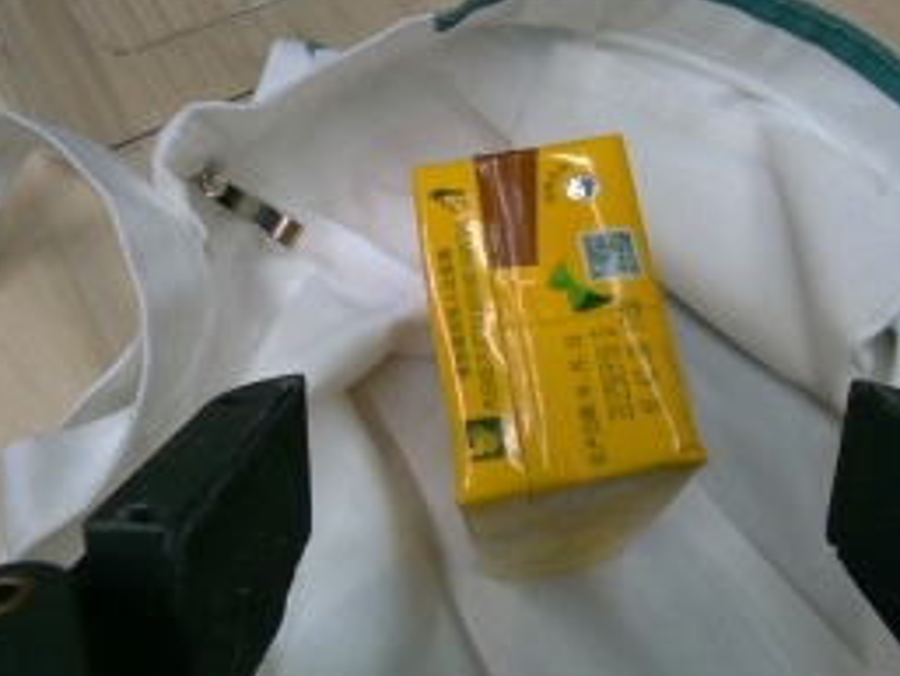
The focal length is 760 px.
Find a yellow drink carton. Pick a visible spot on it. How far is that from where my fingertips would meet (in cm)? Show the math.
Where the fingertips would meet: at (556, 408), depth ~ 11.2 cm
Yellow drink carton: at (555, 338), depth ~ 12.7 cm
Forward = object depth - fingertip depth = 12.7 - 11.2 = 1.5 cm
Right of the fingertips ~ 0.1 cm
Down from the fingertips ~ -1.1 cm
Total distance = sqrt(forward**2 + right**2 + down**2) = sqrt(1.5**2 + 0.1**2 + (-1.1)**2) = 1.9 cm
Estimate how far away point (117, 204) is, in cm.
18.3
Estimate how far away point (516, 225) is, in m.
0.14
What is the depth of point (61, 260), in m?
0.25
